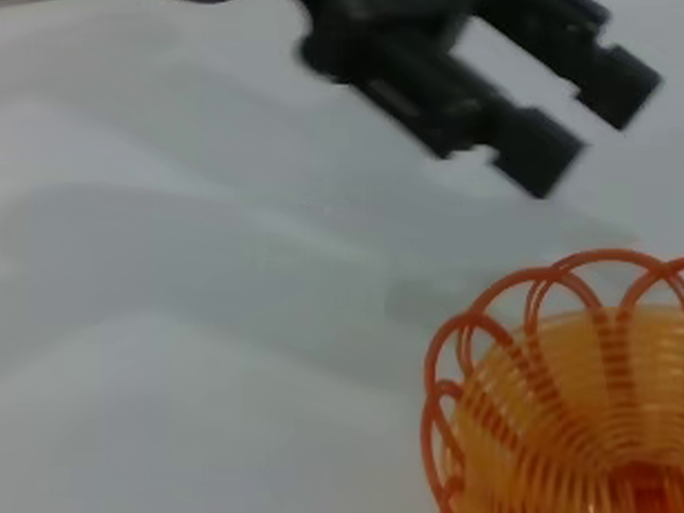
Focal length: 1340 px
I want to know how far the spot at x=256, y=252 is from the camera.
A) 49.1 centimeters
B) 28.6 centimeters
A
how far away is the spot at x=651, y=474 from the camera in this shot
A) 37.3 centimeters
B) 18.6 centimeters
A
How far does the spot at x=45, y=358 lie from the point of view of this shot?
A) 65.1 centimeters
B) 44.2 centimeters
B
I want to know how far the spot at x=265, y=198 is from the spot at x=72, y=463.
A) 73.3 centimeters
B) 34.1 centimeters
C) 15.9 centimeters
C
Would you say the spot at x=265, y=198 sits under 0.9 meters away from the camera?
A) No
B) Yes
B
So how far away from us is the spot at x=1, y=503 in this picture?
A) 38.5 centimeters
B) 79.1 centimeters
A
